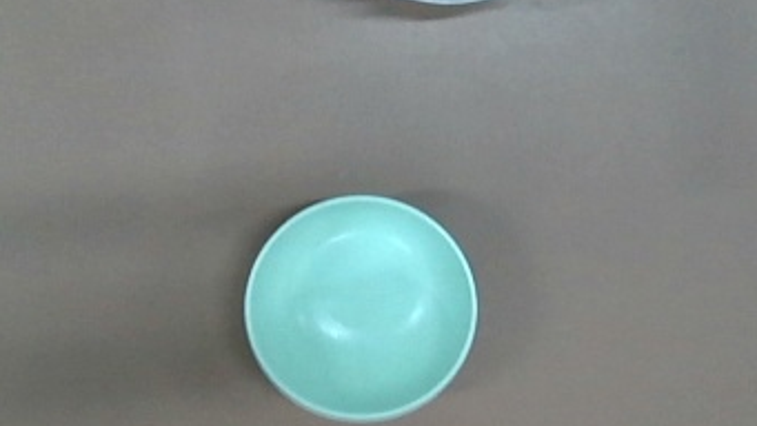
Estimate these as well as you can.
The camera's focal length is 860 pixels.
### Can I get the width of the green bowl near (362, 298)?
139 mm.

